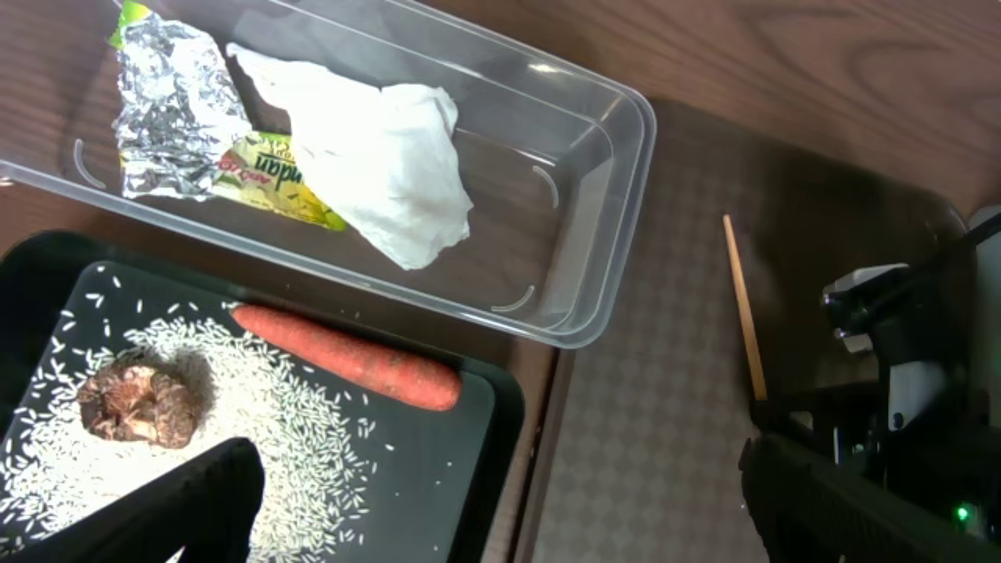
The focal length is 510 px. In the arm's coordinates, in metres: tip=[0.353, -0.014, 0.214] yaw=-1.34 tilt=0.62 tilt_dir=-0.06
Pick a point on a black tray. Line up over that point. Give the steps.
Black tray: at (446, 463)
Going straight down, the gripper lands at: (432, 386)
Error right in the picture ≈ 0.010 m
Error up in the picture ≈ -0.048 m
Picture right, in the arm's axes = (cos(yaw), sin(yaw)) = (cos(-1.34), sin(-1.34)) = (0.229, -0.973)
Picture up, in the arm's axes = (-sin(yaw), cos(yaw)) = (0.973, 0.229)
Move = error right · picture right + error up · picture up = 0.010 · (0.229, -0.973) + (-0.048) · (0.973, 0.229) = (-0.044, -0.021) m
Target = tip + move = (0.353, -0.014) + (-0.044, -0.021) = (0.309, -0.035) m
Distance to move = √((-0.044)² + (-0.021)²) = 0.049 m
Lined up before moving (within 0.02 m)? 0.049 ≥ 0.02, so no
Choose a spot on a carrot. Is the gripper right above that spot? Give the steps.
Carrot: at (398, 374)
Going straight down, the gripper lands at: (432, 386)
Error right in the picture ≈ -0.020 m
Error up in the picture ≈ 0.007 m
Picture right, in the arm's axes = (cos(yaw), sin(yaw)) = (cos(-1.34), sin(-1.34)) = (0.229, -0.973)
Picture up, in the arm's axes = (-sin(yaw), cos(yaw)) = (0.973, 0.229)
Move = error right · picture right + error up · picture up = -0.020 · (0.229, -0.973) + 0.007 · (0.973, 0.229) = (0.002, 0.021) m
Target = tip + move = (0.353, -0.014) + (0.002, 0.021) = (0.355, 0.007) m
Distance to move = √(0.002² + 0.021²) = 0.021 m
Lined up (within 0.02 m)? 0.021 ≥ 0.02, so no
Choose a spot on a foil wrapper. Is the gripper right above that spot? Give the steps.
Foil wrapper: at (182, 122)
Going straight down, the gripper lands at: (432, 386)
Error right in the picture ≈ -0.144 m
Error up in the picture ≈ 0.145 m
Picture right, in the arm's axes = (cos(yaw), sin(yaw)) = (cos(-1.34), sin(-1.34)) = (0.229, -0.973)
Picture up, in the arm's axes = (-sin(yaw), cos(yaw)) = (0.973, 0.229)
Move = error right · picture right + error up · picture up = -0.144 · (0.229, -0.973) + 0.145 · (0.973, 0.229) = (0.108, 0.173) m
Target = tip + move = (0.353, -0.014) + (0.108, 0.173) = (0.461, 0.159) m
Distance to move = √(0.108² + 0.173²) = 0.204 m
Lined up (within 0.02 m)? 0.204 ≥ 0.02, so no
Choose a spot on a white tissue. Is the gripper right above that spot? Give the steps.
White tissue: at (377, 161)
Going straight down, the gripper lands at: (432, 386)
Error right in the picture ≈ -0.036 m
Error up in the picture ≈ 0.127 m
Picture right, in the arm's axes = (cos(yaw), sin(yaw)) = (cos(-1.34), sin(-1.34)) = (0.229, -0.973)
Picture up, in the arm's axes = (-sin(yaw), cos(yaw)) = (0.973, 0.229)
Move = error right · picture right + error up · picture up = -0.036 · (0.229, -0.973) + 0.127 · (0.973, 0.229) = (0.115, 0.064) m
Target = tip + move = (0.353, -0.014) + (0.115, 0.064) = (0.468, 0.050) m
Distance to move = √(0.115² + 0.064²) = 0.132 m
Lined up (within 0.02 m)? 0.132 ≥ 0.02, so no
